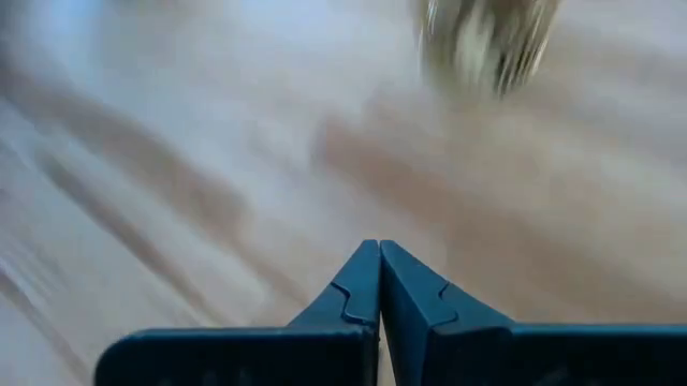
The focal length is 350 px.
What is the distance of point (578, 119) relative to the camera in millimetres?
199

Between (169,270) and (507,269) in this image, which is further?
(169,270)

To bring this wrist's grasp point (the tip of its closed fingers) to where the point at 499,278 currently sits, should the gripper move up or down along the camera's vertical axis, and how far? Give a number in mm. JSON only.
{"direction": "down", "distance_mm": 28}

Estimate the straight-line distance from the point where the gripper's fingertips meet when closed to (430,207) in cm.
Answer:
11.0

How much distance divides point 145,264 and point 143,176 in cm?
6.9

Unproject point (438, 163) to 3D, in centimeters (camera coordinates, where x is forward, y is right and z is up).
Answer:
(21.5, 5.5, 1.9)

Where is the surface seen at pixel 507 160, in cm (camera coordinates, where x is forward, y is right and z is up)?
(20.5, 9.3, 2.0)

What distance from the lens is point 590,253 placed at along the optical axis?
18.5 centimetres

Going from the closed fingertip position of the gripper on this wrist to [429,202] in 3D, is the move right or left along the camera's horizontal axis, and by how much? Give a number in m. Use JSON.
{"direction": "right", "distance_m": 0.038}

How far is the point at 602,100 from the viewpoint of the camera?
0.197 meters

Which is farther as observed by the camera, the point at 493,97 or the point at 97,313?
the point at 97,313

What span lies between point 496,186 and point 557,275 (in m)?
0.058

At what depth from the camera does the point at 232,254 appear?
9.44 inches

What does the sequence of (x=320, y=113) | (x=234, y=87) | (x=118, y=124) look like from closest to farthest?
(x=320, y=113) → (x=234, y=87) → (x=118, y=124)

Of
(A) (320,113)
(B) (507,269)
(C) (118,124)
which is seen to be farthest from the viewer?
(C) (118,124)

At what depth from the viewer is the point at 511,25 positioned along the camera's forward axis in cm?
19.0

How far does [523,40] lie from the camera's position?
0.646 feet

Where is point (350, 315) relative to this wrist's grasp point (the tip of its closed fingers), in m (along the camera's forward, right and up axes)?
(-0.048, -0.010, -0.003)

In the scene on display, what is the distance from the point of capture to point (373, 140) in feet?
0.750

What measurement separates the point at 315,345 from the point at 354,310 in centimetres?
3.0

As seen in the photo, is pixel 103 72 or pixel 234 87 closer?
pixel 234 87

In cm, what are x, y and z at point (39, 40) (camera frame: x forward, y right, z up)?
(33.7, -30.1, 15.0)

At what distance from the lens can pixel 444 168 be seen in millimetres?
213

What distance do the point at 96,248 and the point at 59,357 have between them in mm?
84

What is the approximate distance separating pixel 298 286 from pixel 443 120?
139 millimetres

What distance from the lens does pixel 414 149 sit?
22.0 cm

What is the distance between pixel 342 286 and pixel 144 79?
30.1 centimetres
